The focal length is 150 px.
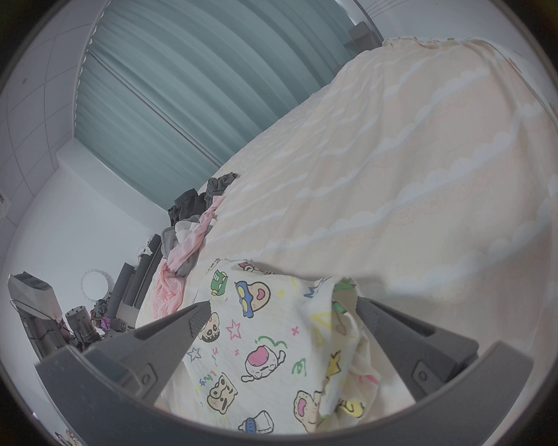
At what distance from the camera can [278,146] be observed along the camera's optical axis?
54.7cm

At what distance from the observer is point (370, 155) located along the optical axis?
0.174m

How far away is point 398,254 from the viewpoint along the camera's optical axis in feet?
0.366

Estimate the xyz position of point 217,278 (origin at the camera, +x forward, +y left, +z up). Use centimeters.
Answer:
(24.6, 10.5, -9.4)

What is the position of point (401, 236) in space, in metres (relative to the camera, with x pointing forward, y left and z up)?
(0.115, -0.109, -0.011)

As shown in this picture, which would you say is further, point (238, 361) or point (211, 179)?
point (211, 179)

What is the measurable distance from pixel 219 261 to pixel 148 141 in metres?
2.031

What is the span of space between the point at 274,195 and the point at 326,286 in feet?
0.829

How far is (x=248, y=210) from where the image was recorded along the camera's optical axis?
0.383 meters

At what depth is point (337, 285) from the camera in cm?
10.3

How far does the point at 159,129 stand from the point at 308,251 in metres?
1.977

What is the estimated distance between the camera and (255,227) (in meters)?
0.315

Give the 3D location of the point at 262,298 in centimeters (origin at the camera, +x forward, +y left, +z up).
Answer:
(13.5, 1.5, -7.0)

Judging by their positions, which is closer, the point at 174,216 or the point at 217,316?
the point at 217,316

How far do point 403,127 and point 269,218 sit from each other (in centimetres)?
25.2

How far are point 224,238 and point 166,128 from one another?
66.23 inches

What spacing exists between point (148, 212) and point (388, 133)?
302.0 centimetres

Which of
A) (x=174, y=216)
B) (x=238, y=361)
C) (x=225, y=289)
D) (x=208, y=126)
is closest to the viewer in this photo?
(x=238, y=361)

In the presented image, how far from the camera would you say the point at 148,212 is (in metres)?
2.106

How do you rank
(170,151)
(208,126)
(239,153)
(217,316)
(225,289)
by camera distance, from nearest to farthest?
(217,316), (225,289), (239,153), (208,126), (170,151)

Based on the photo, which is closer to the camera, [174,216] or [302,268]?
[302,268]

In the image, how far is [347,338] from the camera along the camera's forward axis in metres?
0.081

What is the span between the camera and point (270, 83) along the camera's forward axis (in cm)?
95.1
